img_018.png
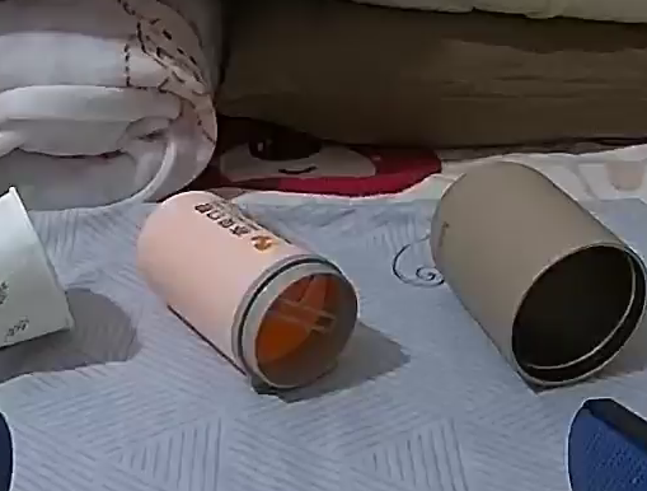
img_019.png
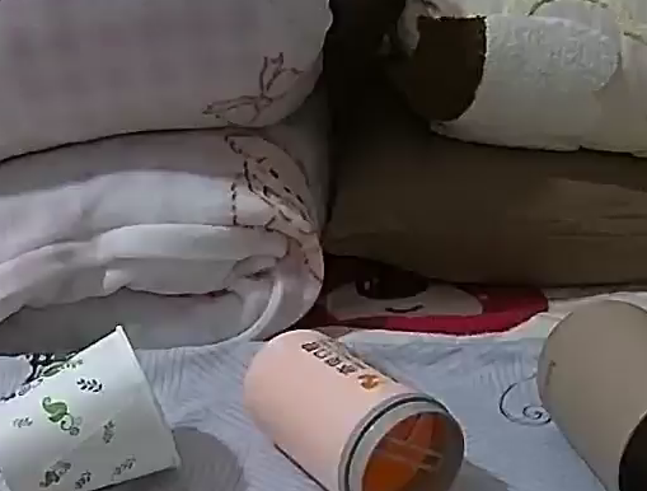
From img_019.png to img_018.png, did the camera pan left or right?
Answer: Right
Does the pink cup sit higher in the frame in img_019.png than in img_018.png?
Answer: No
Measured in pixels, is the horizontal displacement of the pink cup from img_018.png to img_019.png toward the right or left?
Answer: Right
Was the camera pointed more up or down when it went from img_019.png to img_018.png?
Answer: Down
